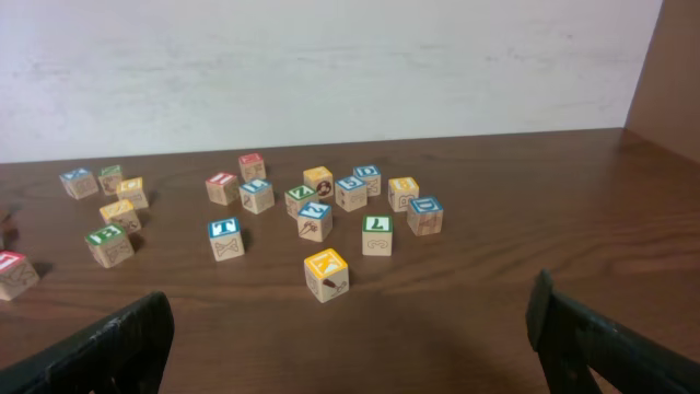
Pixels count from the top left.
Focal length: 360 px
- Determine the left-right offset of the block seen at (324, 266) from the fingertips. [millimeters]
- Approximately 21 mm to the left.
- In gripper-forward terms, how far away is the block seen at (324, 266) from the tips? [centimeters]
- Looks like 18.5 cm.
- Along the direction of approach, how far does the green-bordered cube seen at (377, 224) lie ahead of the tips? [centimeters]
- 24.3 cm from the fingertips.
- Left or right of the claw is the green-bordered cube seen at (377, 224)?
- For the green-bordered cube seen at (377, 224), it's right.
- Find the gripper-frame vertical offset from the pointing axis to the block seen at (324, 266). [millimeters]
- The up/down offset of the block seen at (324, 266) from the tool axis, in the gripper's own frame, is 114 mm down.
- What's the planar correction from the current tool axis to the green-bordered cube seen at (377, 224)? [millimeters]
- It's 30 mm to the right and 105 mm down in the gripper's frame.
